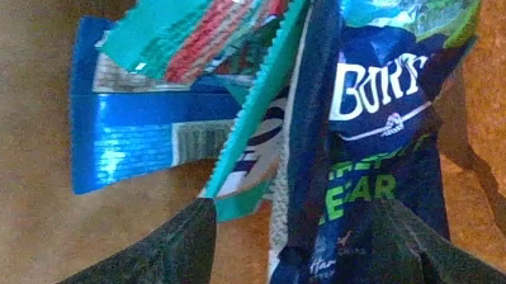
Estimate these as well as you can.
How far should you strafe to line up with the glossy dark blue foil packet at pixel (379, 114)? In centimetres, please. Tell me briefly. Best guess: 2.9 centimeters right.
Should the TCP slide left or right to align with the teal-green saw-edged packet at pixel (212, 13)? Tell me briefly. Left for the teal-green saw-edged packet at pixel (212, 13).
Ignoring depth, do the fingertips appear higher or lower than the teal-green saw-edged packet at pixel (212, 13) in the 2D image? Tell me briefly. The fingertips are lower in the 2D image.
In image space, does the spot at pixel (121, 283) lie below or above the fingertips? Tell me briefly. The spot at pixel (121, 283) appears below the fingertips in the picture.
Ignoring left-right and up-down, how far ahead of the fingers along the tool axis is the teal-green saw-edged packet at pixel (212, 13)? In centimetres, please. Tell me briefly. The teal-green saw-edged packet at pixel (212, 13): 4.4 centimeters.
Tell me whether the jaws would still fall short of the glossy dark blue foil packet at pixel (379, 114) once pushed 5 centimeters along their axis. No
